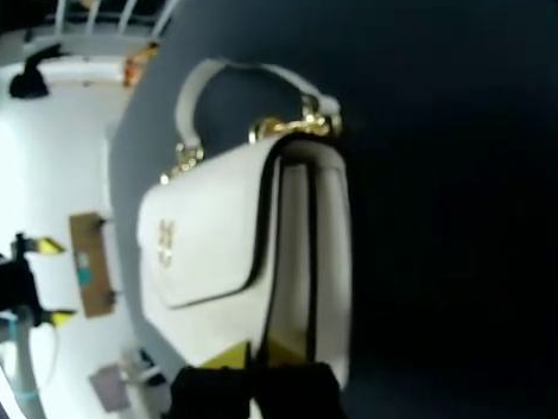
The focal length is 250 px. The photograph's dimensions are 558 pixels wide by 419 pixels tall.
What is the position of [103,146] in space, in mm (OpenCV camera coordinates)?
(-1729, -708, 2060)

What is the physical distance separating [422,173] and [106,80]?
10.680 ft

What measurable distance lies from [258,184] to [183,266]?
75 mm

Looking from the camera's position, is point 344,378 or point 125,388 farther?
point 125,388

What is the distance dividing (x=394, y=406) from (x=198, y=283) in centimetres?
12.6

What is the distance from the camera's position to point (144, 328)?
20.99 inches

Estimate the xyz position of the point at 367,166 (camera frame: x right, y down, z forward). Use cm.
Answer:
(4.1, -2.0, 11.1)

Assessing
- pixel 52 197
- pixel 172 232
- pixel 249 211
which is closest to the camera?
pixel 249 211

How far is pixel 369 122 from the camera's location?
108 mm

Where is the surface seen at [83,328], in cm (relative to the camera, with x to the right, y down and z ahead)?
(-184.1, 106.8, 166.0)

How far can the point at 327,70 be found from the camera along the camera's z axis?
0.402 ft

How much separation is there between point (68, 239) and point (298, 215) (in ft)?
8.001

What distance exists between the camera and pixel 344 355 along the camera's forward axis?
110mm

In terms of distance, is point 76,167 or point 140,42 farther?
point 140,42

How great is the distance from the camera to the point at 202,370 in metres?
0.069

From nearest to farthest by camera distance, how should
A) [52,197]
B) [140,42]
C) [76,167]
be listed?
[52,197] → [76,167] → [140,42]

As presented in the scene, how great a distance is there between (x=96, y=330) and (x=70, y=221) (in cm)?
114.5

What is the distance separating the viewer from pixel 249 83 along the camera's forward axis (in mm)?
170

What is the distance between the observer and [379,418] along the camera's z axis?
0.313 ft

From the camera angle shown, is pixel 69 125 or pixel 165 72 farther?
pixel 69 125

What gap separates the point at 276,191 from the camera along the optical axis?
3.99 inches

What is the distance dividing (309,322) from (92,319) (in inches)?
102.10

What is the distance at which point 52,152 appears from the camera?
163.8cm
